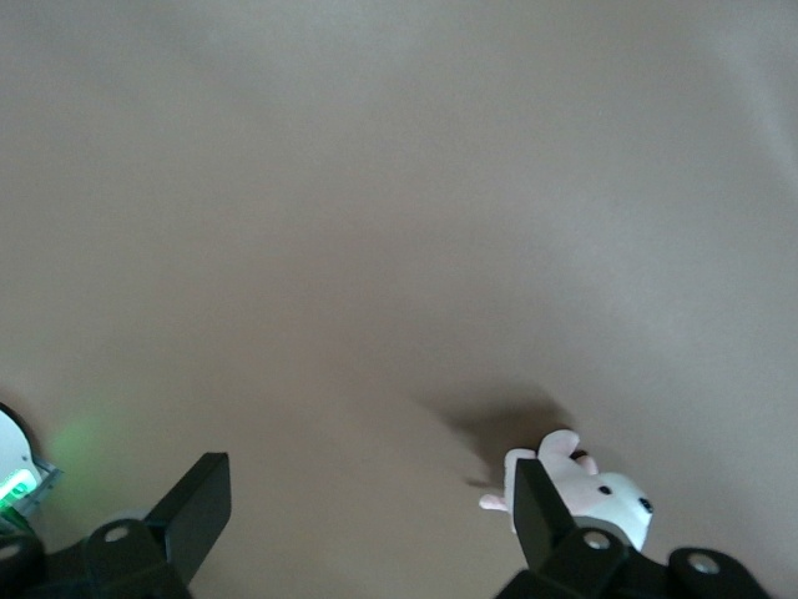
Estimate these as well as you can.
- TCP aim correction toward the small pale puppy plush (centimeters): 18.8 right / 13.2 down
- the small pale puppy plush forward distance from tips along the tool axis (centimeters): 24.8
